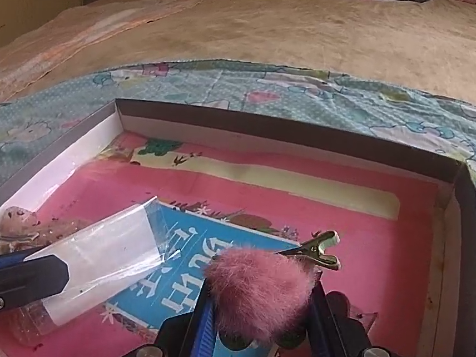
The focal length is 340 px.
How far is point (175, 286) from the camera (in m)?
0.180
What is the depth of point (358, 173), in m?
0.234
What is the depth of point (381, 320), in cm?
16.1
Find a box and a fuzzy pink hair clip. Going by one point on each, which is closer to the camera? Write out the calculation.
Box: at (465, 242), depth: about 16.0 cm
Fuzzy pink hair clip: at (261, 292), depth: about 10.3 cm
Depths: 10.3 < 16.0
Closer: fuzzy pink hair clip
